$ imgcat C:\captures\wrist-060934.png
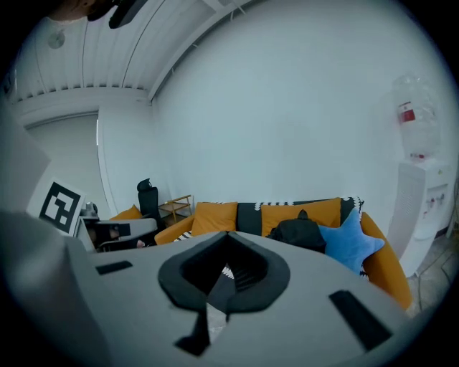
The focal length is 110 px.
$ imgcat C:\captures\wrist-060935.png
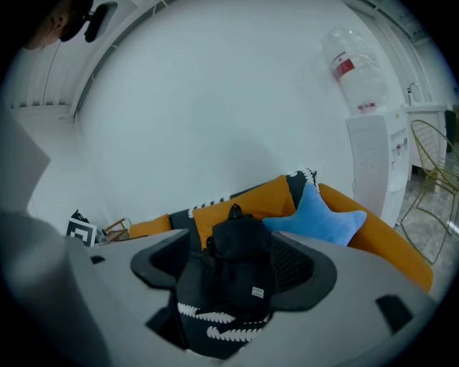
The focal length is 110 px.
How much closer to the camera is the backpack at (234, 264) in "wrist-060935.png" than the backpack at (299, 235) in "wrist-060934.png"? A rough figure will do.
72 mm
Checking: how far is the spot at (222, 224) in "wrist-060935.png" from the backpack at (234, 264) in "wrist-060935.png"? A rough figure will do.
about 178 mm
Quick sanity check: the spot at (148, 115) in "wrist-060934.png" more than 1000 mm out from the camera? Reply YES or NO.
YES
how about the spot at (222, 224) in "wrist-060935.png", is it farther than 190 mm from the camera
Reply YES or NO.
YES
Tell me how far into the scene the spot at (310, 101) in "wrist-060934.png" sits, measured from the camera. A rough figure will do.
about 499 mm
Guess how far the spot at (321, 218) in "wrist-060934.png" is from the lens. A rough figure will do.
about 481 mm
